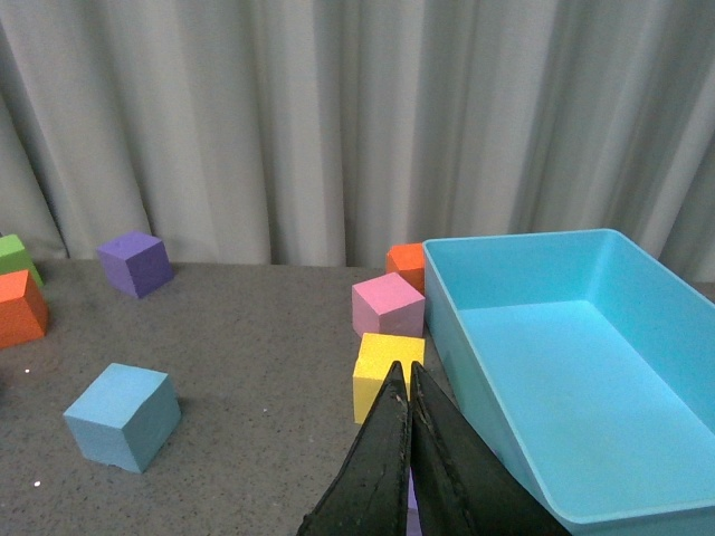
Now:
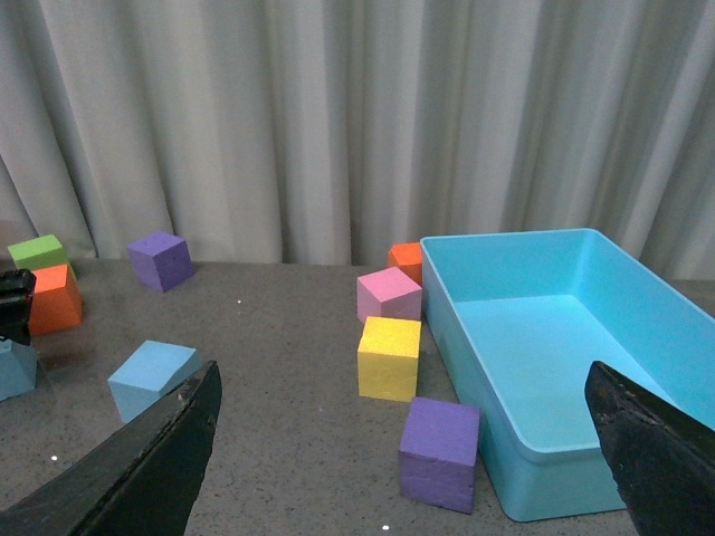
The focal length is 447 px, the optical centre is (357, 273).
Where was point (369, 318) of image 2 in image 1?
[366, 335]
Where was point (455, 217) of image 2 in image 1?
[459, 215]
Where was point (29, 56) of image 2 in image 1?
out of view
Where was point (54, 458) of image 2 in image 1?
[2, 505]
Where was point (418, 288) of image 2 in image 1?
[420, 298]
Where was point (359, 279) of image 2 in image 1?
[354, 287]
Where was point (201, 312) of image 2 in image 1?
[180, 322]
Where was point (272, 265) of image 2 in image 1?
[259, 266]
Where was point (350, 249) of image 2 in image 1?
[344, 247]
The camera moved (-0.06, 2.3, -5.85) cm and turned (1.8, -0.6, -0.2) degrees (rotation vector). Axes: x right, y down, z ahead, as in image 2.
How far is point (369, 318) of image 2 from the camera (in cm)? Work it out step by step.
Match in image 1: (366, 335)
Lens distortion: small
Corrected for the turn = (366, 335) rotated by (-1.8, 0.6, 0.2) degrees = (370, 349)
Parallax in y = 349 − 318 = 31 px
Pixels from centre = 349 − 273 = 76 px
Depth = (focal length × move down − pixels from centre × move ahead) ÷ parallax = (447 × 2.3 − 76 × (-5.85)) ÷ 31 = (1028.1 − (-444.6)) ÷ 31 = 1472.7 ÷ 31 = 47.5 cm
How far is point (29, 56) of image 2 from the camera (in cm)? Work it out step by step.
Match in image 1: out of view, so can't triangulate
Depth ≈ 59.1 cm
